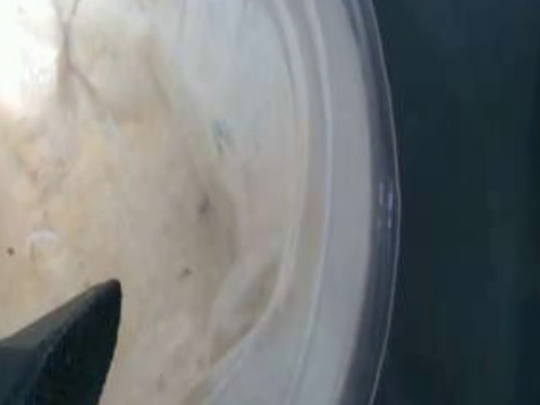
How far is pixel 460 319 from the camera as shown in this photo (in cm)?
14.1

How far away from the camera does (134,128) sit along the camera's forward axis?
7.35 inches

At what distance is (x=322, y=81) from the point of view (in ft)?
0.36

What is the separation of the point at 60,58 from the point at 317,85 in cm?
11.9

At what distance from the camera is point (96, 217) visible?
7.10 inches

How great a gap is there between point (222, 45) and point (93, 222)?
61 mm

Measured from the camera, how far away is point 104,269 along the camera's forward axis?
0.17 metres

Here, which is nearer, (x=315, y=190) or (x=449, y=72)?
(x=315, y=190)

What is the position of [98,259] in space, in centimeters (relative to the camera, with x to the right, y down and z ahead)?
(-5.4, 1.4, 17.5)

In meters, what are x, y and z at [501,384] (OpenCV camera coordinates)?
(0.058, 0.034, 0.131)

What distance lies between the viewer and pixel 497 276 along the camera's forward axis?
0.14m

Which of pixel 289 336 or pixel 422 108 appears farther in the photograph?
pixel 422 108

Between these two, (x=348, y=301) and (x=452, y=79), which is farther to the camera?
(x=452, y=79)

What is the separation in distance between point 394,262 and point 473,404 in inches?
1.48

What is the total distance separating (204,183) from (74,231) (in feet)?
0.15

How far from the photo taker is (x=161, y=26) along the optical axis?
7.10 inches

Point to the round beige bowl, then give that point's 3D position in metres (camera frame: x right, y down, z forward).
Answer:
(47, 203), at (-0.072, 0.001, 0.183)

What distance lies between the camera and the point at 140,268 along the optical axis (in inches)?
6.75
